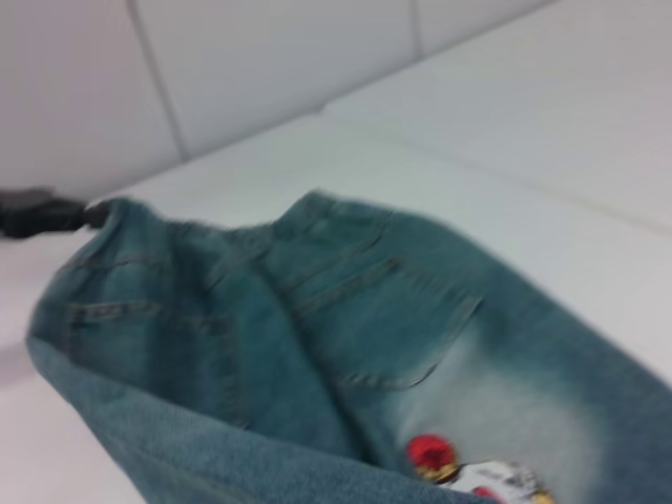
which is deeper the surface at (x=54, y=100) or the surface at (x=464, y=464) the surface at (x=54, y=100)
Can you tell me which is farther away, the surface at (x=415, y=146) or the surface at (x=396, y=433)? the surface at (x=415, y=146)
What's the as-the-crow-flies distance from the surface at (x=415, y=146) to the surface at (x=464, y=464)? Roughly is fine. 46 cm
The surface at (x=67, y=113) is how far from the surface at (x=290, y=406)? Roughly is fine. 55 cm
